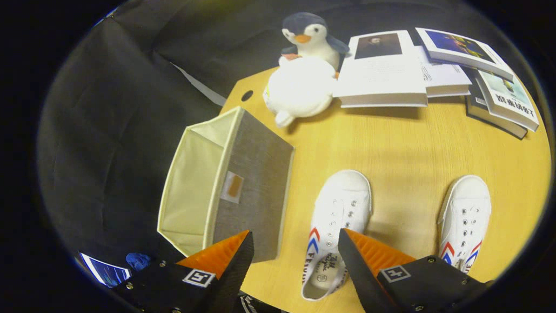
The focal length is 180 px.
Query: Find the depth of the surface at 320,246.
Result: About 193 mm
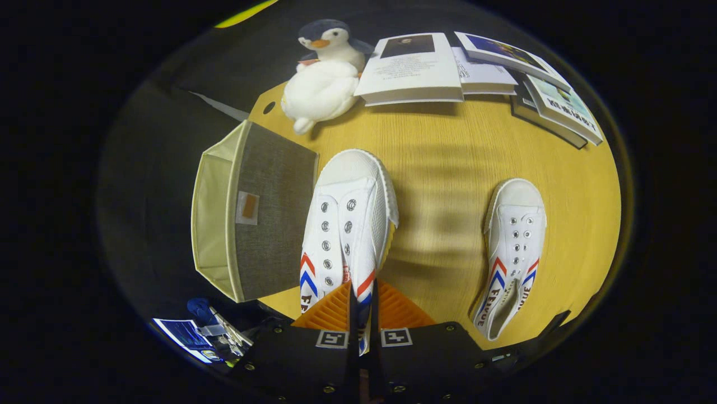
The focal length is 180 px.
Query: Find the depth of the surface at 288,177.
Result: About 200 mm
